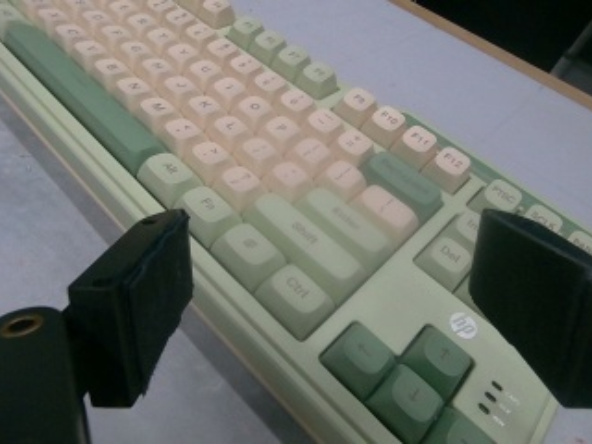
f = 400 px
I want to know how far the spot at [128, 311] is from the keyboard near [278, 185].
10.6cm
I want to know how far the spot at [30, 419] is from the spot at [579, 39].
171.5cm
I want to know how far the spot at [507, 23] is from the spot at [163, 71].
168.0cm
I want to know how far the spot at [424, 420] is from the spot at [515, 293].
5.4cm
